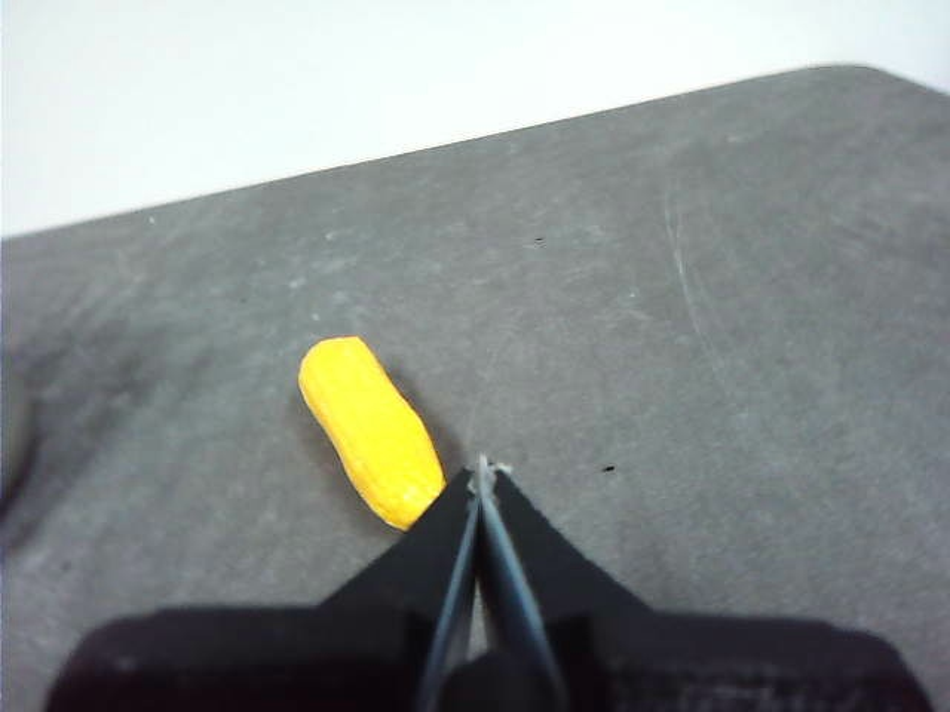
Are the gripper fingertips closer than 10 inches to the corn seen at <368, 427>? Yes or no? yes
